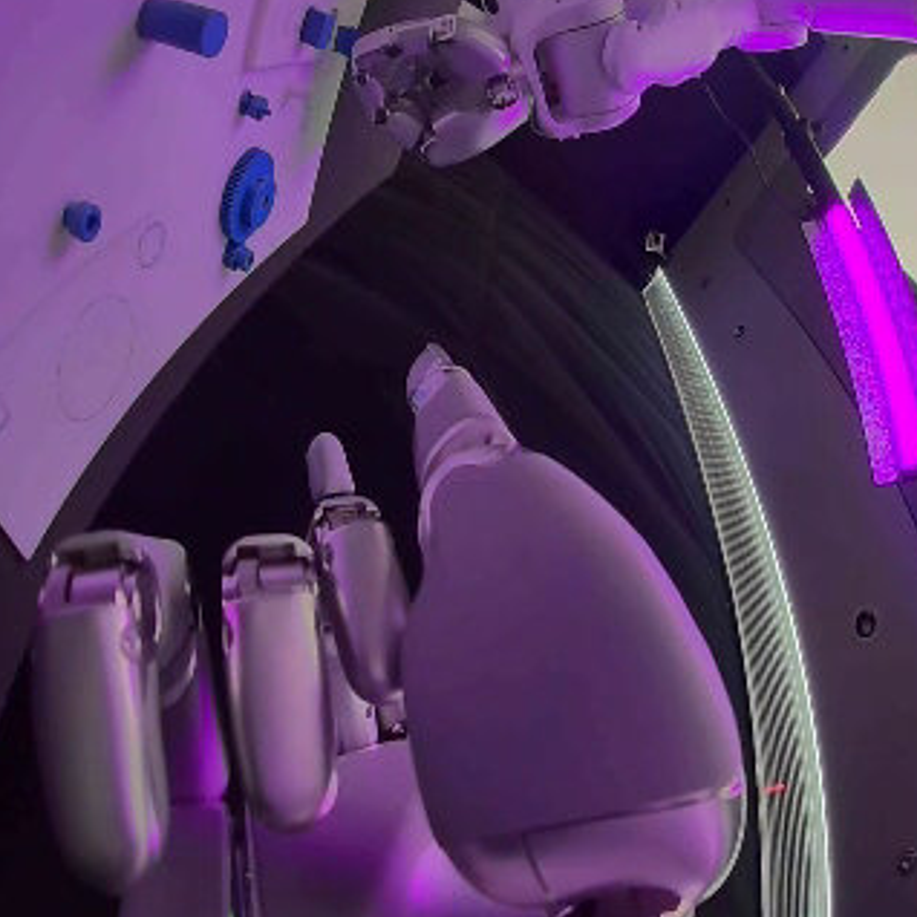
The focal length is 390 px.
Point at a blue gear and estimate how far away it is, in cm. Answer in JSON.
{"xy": [249, 194], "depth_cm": 22.3}
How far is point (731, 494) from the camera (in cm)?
148.9
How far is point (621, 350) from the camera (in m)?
1.783
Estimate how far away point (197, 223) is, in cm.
20.0
